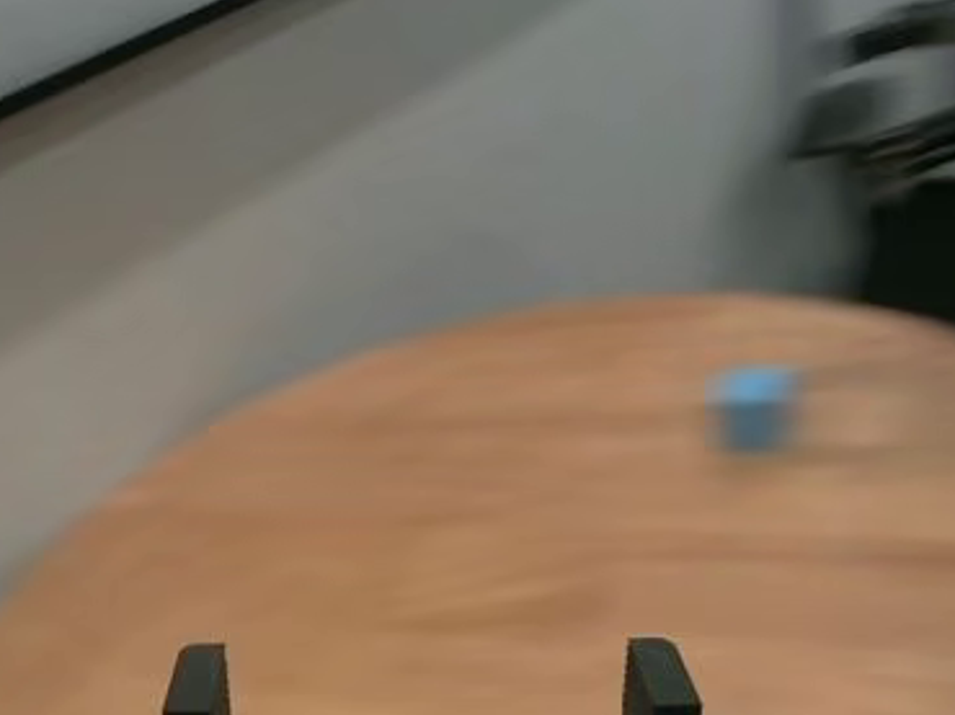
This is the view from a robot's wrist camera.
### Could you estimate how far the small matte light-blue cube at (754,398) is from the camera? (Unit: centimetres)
48.1 centimetres.

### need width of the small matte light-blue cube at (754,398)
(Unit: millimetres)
37 millimetres.

